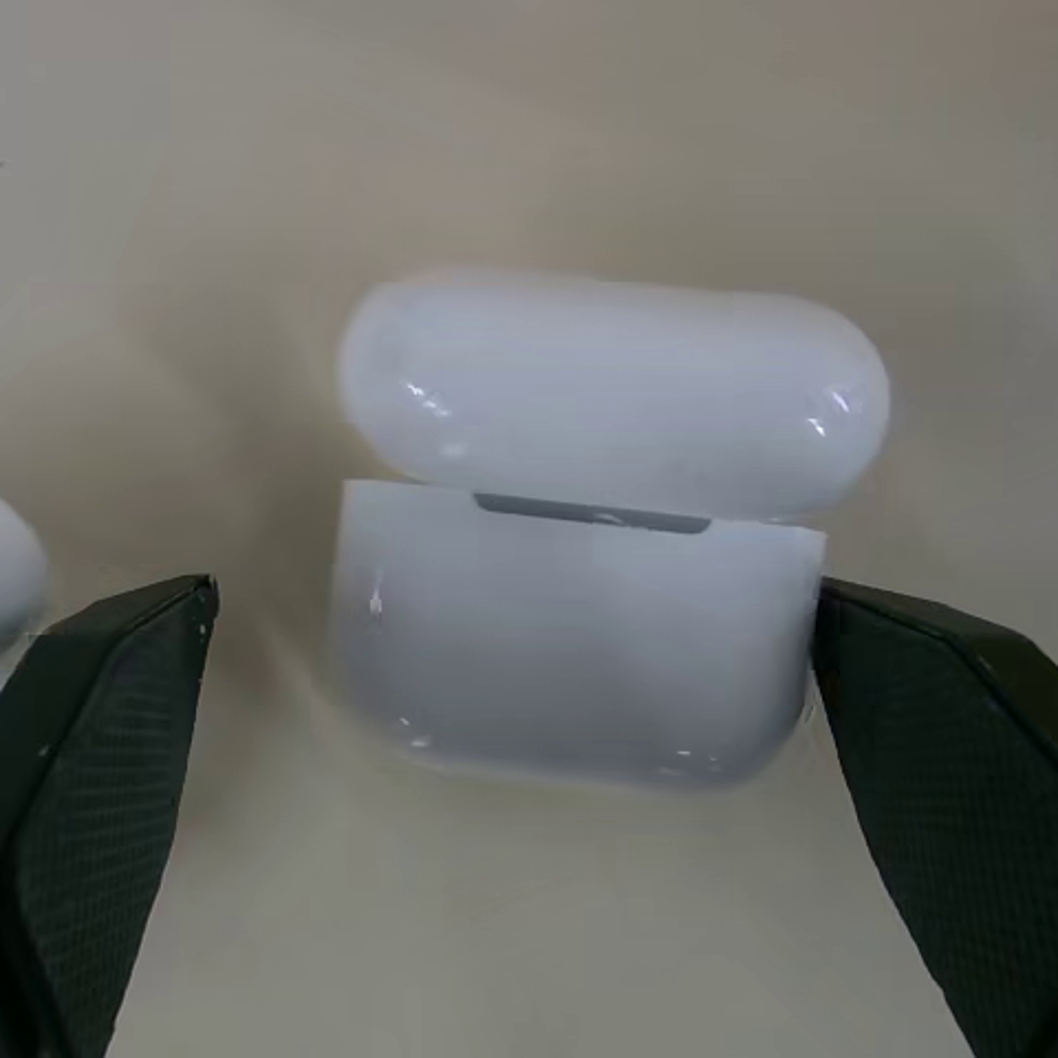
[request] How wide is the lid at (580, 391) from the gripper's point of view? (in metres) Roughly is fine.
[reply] 0.02 m.
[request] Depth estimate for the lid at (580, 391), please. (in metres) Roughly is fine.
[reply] 0.07 m.
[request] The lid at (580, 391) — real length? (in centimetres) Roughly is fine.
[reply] 5 cm.
